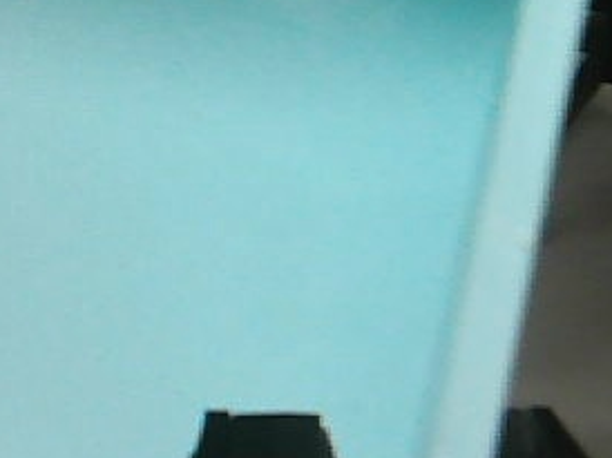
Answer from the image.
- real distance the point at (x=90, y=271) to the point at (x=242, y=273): 0.028 m
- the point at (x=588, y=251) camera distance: 1.583 m
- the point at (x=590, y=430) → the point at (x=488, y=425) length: 1.347 m
